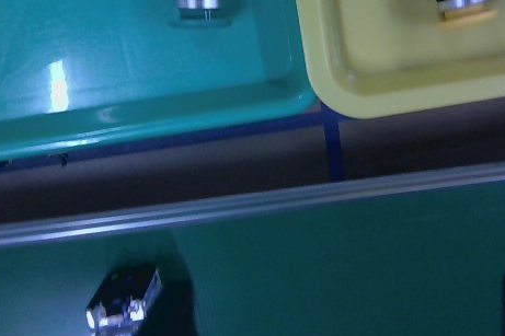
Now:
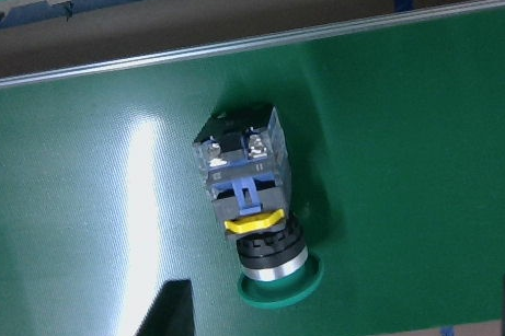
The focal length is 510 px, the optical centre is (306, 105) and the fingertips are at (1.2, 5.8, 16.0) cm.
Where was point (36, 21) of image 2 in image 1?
[35, 167]
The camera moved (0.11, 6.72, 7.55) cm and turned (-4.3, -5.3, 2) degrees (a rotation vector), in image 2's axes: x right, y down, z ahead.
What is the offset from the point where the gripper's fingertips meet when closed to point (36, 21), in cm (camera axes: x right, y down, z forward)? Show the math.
Match in image 1: (35, 167)
Lens distortion: small
Corrected for the turn = (35, 167) rotated by (4.3, 5.3, -2) degrees = (96, 135)
Disparity in y = 135 - 21 = 114 px
Pixels from centre = 135 - 105 = 30 px
Depth = (focal length * move down - pixels from centre * move ahead) / disparity = (510 * 6.72 - 30 * 7.55) / 114 = (3427.2 - 226.5) / 114 = 3200.7 / 114 = 28.1 cm
Right of the camera = (x - centre x) * depth / focal length = (36 - 306) * 28.1 / 510 = -14.9 cm
Down from the camera = (y - centre y) * depth / focal length = (21 - 105) * 28.1 / 510 = -4.6 cm
Offset = (right, down, depth) - fingertips = (-14.9, -4.6, 28.1) - (1.2, 5.8, 16.0) = (-16.1, -10.4, 12.1) cm
Between the fingers? no
